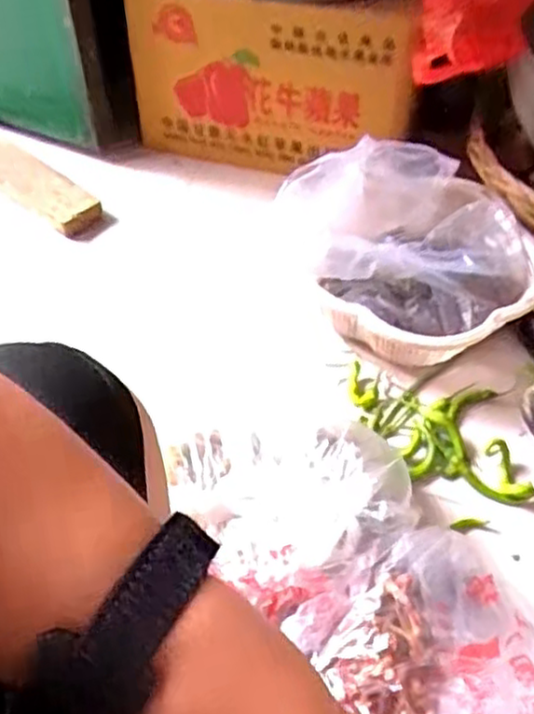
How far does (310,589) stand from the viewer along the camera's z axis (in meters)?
0.588

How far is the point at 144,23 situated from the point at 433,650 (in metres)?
0.840

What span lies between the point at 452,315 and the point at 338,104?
31.0 centimetres

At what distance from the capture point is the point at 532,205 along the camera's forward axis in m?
0.904

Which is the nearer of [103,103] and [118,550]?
[118,550]

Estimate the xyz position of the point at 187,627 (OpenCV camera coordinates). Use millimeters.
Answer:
(-24, 80, 208)

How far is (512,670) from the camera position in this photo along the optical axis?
1.921 feet

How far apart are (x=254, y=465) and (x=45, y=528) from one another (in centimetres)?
46.5

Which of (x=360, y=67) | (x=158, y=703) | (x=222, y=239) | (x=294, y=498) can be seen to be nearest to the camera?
(x=158, y=703)

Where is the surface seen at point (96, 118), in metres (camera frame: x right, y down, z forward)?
(-0.259, -0.360, 1.079)

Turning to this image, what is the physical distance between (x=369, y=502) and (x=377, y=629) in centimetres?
10.9

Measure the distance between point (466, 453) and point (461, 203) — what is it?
0.316 meters

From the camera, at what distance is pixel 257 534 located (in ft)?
1.996

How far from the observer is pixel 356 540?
622 mm

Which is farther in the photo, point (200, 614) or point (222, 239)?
point (222, 239)

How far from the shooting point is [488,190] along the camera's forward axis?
898 millimetres

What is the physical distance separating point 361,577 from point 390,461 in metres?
0.108

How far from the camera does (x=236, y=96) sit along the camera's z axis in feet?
3.392

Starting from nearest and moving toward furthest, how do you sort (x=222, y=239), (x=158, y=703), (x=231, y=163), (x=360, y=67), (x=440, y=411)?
(x=158, y=703) → (x=440, y=411) → (x=360, y=67) → (x=222, y=239) → (x=231, y=163)

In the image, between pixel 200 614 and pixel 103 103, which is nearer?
pixel 200 614

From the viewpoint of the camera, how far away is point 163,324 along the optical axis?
3.296ft

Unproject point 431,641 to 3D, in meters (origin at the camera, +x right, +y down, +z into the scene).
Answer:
(0.131, 0.227, 0.576)

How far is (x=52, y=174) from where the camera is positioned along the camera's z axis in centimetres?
104.1
